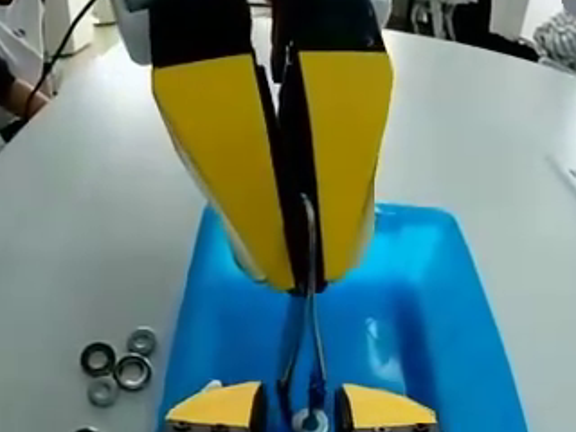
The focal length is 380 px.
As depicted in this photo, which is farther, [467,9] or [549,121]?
[467,9]

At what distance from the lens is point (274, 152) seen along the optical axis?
71 mm

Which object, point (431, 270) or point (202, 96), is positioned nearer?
point (202, 96)

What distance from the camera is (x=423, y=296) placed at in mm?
188

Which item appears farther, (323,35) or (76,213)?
(76,213)

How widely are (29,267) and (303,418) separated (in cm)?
18.6

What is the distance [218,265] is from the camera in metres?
0.18

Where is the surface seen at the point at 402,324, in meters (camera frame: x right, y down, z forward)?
(0.059, 0.057, 0.186)

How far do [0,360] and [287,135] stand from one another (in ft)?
0.64

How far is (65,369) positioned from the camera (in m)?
0.15

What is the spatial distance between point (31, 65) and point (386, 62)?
90.0cm

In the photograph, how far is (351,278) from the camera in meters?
0.20

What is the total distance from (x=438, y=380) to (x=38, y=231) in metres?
0.26

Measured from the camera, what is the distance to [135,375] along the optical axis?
15.9cm

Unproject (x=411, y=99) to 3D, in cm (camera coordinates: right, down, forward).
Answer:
(14.3, -13.6, 41.2)

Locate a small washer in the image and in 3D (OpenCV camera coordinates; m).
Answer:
[306, 425], at (0.007, 0.089, 0.144)

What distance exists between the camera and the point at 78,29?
2700mm

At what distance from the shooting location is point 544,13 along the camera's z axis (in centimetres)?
289.6

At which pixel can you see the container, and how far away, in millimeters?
(438,317), 170 millimeters
